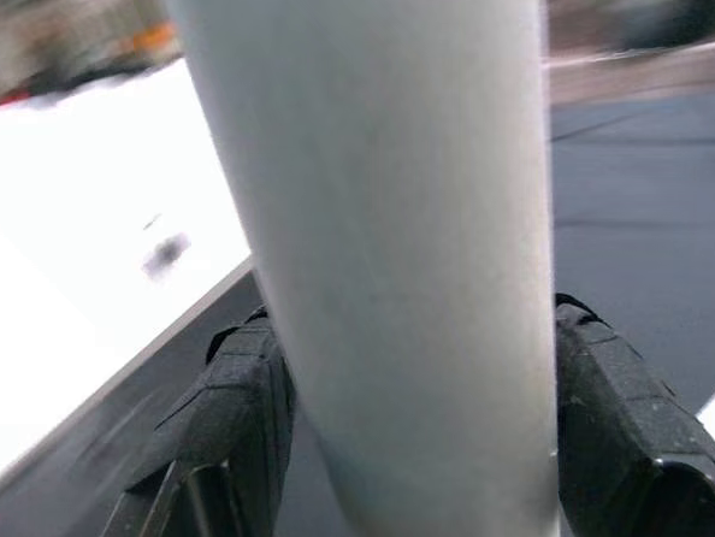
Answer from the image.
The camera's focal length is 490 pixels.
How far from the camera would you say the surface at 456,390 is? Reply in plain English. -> Looks like 6.0 cm.
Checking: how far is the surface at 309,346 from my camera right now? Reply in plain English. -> The surface at 309,346 sits about 6.4 cm away.
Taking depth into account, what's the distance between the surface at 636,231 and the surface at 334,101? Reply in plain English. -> I get 41.7 cm.
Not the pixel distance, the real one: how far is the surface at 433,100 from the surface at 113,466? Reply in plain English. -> ~30.5 cm
